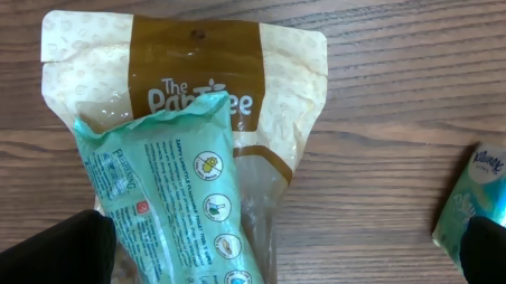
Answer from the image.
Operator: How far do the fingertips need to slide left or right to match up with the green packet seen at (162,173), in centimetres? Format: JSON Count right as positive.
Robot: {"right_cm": -5.3}
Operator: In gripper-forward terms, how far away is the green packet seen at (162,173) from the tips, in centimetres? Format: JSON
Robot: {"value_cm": 5.9}
